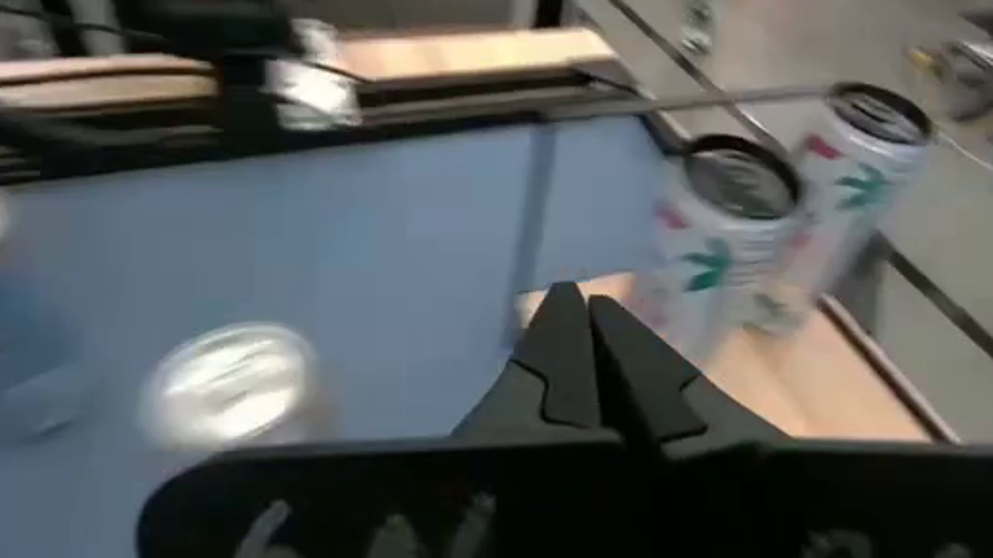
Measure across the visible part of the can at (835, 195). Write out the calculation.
Actual size ≈ 15.9 cm
Opposite edges: (758, 327), (896, 94)
Size in pixels = √((896 − 758)² + (327 − 94)²) = 271 px
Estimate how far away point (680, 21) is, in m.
2.810
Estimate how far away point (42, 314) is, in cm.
30.1
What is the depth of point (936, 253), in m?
1.885
